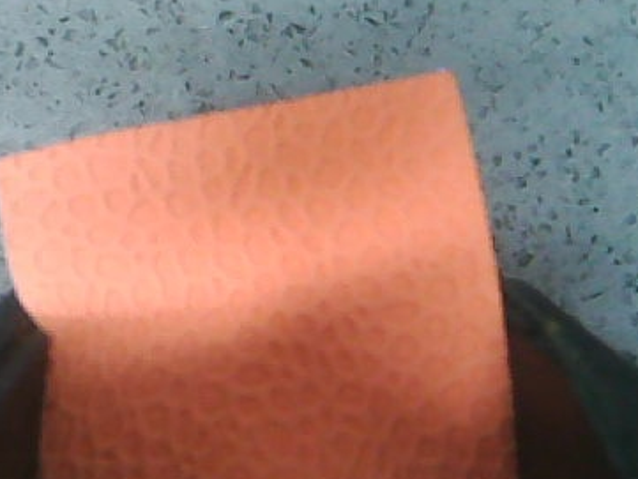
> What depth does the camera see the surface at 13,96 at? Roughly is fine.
Around 17cm.
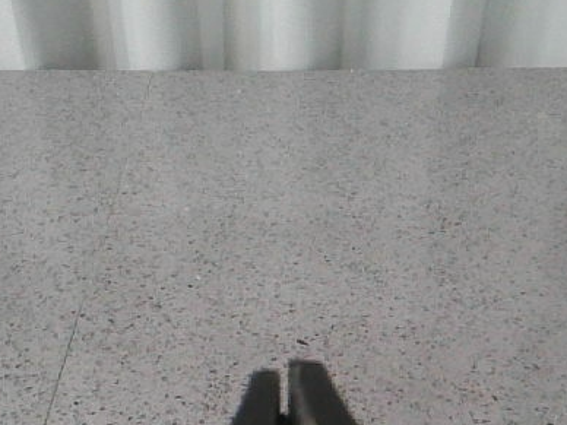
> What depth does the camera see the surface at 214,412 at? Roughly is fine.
Around 34cm.
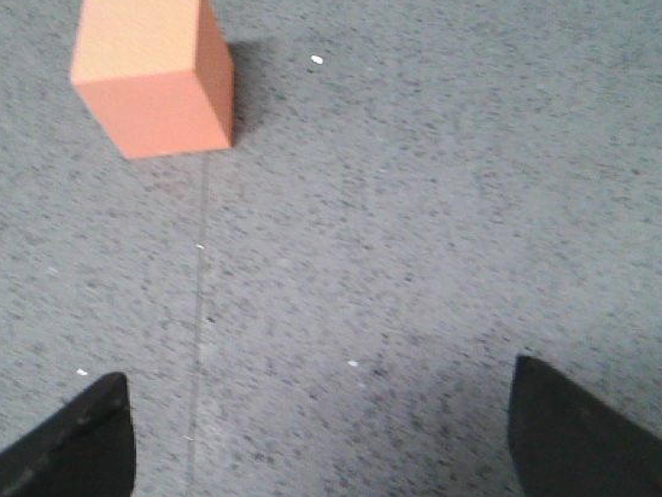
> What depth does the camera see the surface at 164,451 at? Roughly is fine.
Around 26cm.
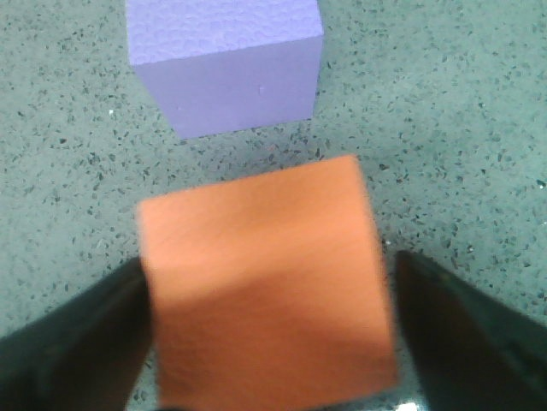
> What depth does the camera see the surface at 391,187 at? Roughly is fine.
Around 18cm.
